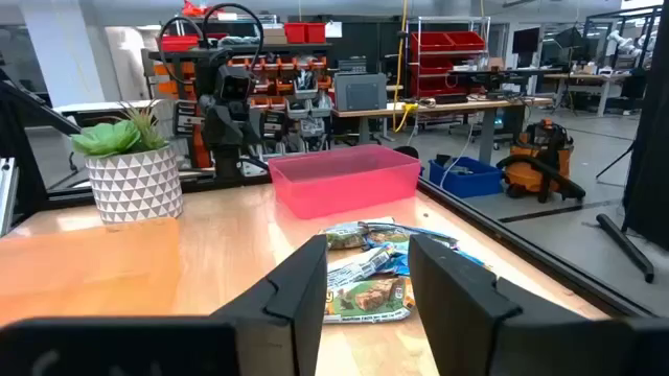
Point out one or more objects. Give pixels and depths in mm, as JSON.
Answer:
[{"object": "red bin", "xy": [345, 178], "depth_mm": 583}]

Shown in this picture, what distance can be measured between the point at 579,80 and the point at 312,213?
21.741 ft

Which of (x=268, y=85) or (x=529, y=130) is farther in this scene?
(x=529, y=130)

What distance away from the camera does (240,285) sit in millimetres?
413

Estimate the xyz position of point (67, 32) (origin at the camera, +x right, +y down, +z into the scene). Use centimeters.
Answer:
(-367.1, -216.1, 455.2)

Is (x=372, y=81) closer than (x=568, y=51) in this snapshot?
Yes

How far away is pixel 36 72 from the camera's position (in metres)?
4.692

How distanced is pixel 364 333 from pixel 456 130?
5185mm

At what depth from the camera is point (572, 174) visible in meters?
3.316

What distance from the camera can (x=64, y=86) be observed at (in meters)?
4.715

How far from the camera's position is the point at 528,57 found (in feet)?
12.458

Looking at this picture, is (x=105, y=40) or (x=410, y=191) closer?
(x=410, y=191)

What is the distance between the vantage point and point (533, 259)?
0.430 m

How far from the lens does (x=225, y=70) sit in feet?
1.773

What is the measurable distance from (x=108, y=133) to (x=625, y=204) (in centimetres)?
295.2

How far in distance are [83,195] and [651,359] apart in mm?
882

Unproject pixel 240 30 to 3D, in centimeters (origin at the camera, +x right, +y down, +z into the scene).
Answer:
(-97.7, -164.1, 343.0)

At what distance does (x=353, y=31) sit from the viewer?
479.8cm
